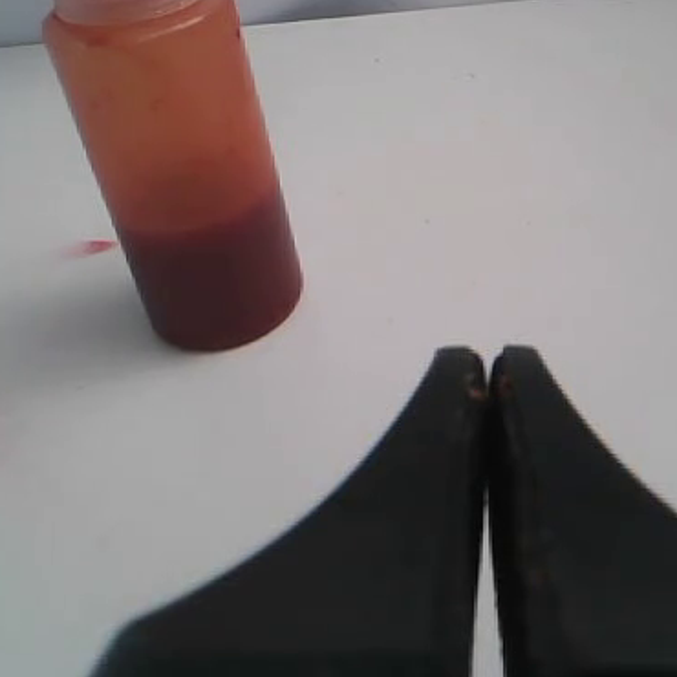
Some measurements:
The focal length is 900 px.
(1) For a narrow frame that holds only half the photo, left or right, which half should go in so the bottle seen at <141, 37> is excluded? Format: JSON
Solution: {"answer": "right"}
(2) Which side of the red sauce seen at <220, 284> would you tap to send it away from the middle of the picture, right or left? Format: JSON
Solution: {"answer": "right"}
